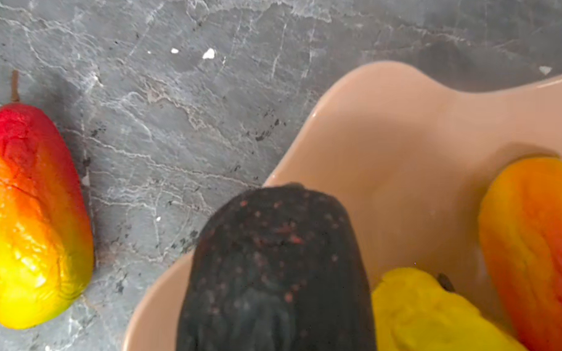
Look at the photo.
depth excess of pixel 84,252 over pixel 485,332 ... 0.032 meters.
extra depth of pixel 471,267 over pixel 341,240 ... 0.088 meters.
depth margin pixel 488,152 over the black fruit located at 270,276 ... 0.079 meters.
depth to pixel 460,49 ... 0.206 meters.
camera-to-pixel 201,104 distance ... 0.192 meters.
